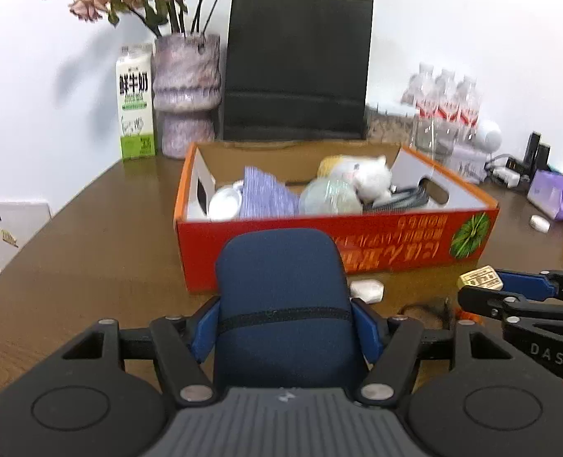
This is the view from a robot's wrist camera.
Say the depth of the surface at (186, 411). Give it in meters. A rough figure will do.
0.05
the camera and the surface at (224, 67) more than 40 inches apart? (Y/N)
N.
